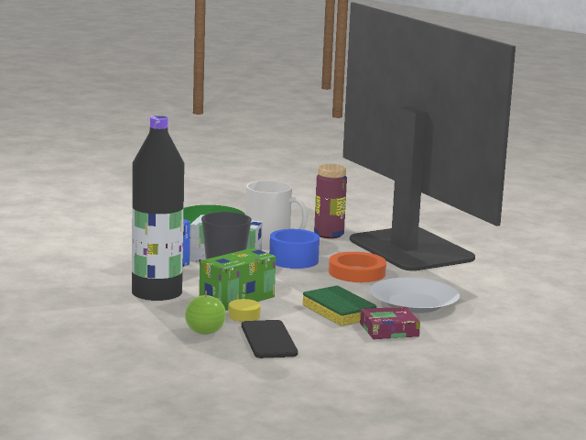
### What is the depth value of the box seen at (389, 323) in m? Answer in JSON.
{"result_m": 2.27}

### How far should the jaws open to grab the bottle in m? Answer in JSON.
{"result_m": 0.09}

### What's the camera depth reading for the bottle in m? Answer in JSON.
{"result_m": 2.36}

